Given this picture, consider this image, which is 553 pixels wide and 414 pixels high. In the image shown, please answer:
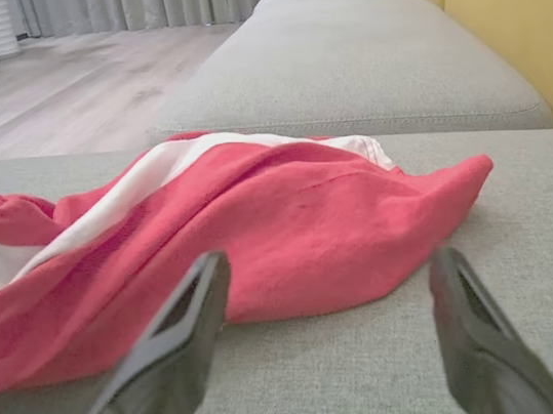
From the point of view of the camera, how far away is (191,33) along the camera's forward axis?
11.516 feet

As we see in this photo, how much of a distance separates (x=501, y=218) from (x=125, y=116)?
5.977 ft

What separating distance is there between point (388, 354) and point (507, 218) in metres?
0.134

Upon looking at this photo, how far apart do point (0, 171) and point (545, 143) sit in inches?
19.20

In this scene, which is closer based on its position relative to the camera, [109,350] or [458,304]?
[458,304]

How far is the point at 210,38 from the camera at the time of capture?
3293 mm

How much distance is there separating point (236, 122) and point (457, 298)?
1.942 feet

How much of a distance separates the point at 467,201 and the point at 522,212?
4.8 cm

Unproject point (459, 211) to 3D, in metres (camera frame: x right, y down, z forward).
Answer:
(0.103, 0.003, 0.279)

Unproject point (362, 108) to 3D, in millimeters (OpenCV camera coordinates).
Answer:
(111, -127, 647)

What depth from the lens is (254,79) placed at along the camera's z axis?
74.9cm

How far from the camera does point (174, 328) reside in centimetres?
8.8

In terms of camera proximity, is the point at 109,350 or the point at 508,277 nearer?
the point at 109,350

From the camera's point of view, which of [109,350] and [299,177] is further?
[299,177]

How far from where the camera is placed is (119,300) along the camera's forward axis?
215 mm

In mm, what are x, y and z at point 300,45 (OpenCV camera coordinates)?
(41, -277, 878)

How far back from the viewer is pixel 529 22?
786 millimetres

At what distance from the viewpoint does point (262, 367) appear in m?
0.222

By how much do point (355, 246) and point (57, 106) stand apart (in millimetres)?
2187

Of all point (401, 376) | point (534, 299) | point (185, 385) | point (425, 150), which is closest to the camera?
point (185, 385)

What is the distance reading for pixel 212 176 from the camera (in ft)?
0.826

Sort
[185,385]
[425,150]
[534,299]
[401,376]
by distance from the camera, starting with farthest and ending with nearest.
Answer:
[425,150] → [534,299] → [401,376] → [185,385]

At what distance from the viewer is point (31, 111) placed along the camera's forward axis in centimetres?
215.2
